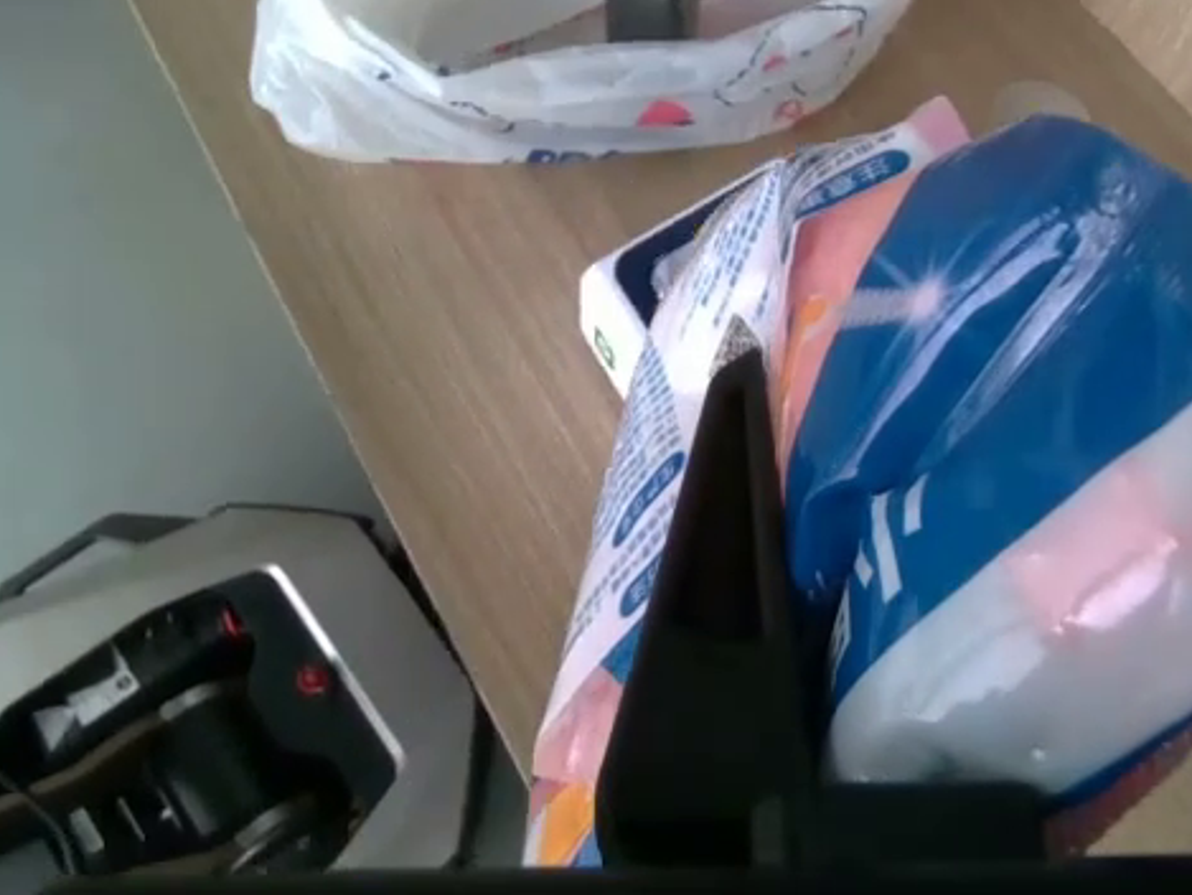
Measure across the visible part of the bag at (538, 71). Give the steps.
Real size ≈ 29.1 cm
Edge pixels: (252, 71), (857, 71)
Size in the image = 857 - 252 = 605 px
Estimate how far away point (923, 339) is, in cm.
7.4
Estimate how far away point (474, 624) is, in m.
0.341
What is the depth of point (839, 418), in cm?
7.9
